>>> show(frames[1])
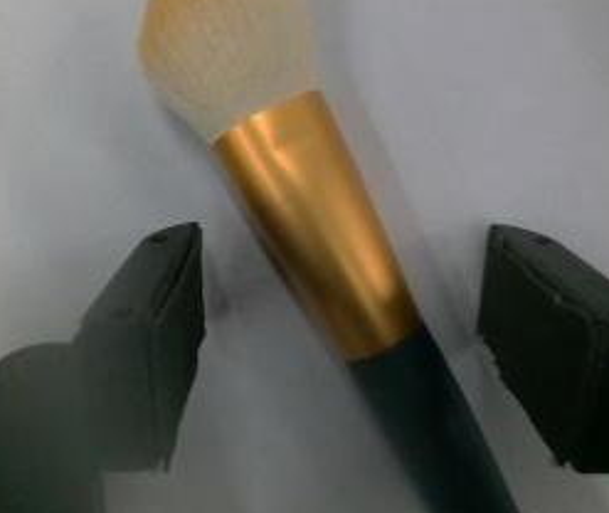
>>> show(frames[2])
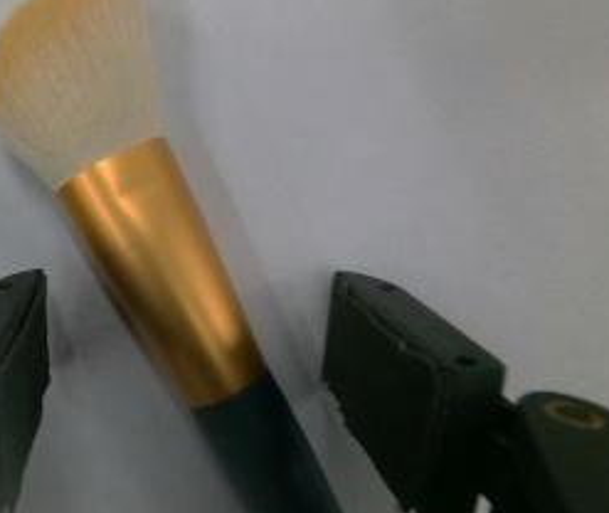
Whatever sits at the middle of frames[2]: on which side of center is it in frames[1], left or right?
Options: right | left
right
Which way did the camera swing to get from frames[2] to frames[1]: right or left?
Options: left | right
left
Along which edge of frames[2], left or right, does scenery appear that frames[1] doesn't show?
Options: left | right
right
